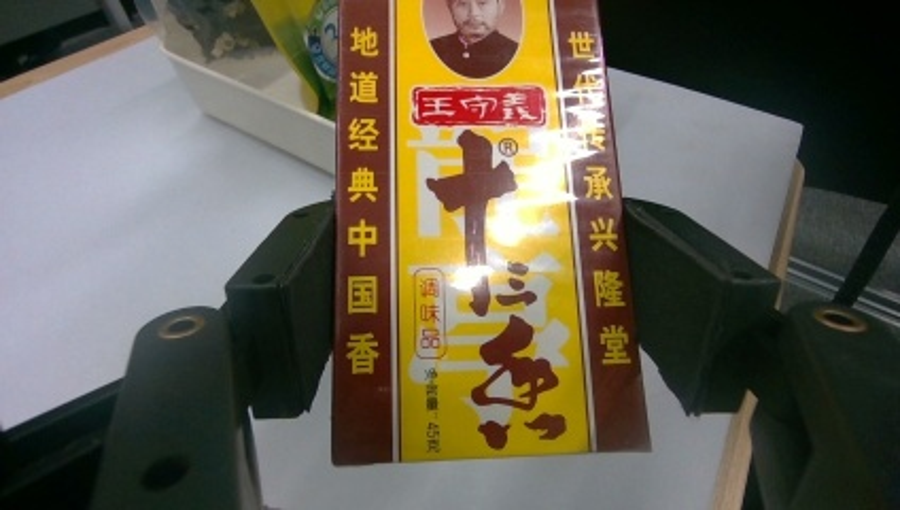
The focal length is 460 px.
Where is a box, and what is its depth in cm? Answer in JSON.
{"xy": [485, 358], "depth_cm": 7.8}
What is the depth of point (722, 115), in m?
0.333
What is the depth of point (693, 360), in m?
0.071
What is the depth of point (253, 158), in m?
0.297
